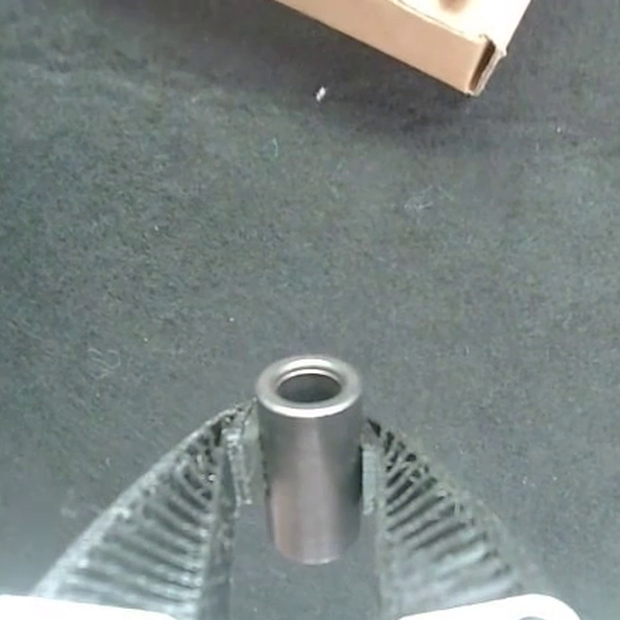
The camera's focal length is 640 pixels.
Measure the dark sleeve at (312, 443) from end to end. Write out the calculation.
Actual span ≈ 4.2 cm
Edge pixels: (305, 355), (322, 563)
Span in the image = √((322 − 305)² + (563 − 355)²) = 209 px
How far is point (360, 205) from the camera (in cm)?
20.6
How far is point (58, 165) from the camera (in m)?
0.22
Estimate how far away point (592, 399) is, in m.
0.20
